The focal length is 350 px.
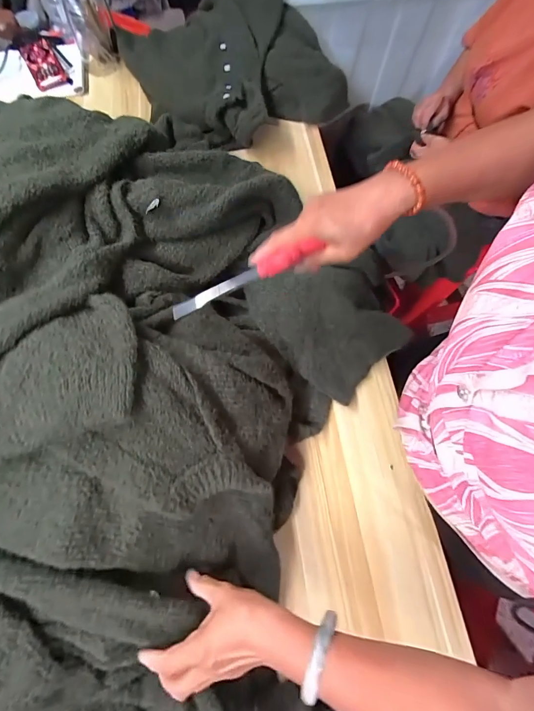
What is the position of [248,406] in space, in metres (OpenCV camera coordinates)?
(-0.026, 0.057, 0.461)

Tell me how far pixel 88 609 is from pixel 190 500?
13.4 cm

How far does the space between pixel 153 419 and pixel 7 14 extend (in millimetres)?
1352

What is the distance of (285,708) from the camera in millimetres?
444

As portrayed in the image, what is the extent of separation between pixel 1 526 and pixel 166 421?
0.180m

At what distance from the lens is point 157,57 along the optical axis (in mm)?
710

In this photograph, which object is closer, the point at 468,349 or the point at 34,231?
the point at 468,349

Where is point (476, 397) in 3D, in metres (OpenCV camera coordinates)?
(0.161, 0.028, 0.291)

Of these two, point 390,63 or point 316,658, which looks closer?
point 316,658

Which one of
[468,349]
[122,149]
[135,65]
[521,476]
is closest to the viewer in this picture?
[521,476]

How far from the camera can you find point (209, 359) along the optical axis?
43.1 centimetres

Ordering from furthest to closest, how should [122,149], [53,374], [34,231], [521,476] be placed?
[122,149] > [34,231] > [53,374] > [521,476]

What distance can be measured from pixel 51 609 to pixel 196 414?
0.740ft

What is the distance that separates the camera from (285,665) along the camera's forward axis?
14.77 inches

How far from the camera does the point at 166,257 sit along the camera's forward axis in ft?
1.622

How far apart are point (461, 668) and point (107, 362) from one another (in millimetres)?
409

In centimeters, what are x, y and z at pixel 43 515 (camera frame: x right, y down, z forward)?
(-22.2, 15.2, 35.9)

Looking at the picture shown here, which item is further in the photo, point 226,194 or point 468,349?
point 226,194

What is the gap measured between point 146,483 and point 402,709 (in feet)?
0.911

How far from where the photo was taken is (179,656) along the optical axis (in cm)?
39.4

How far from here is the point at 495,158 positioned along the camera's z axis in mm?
335

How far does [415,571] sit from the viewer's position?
52.5 centimetres

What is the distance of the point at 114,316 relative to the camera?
389 mm
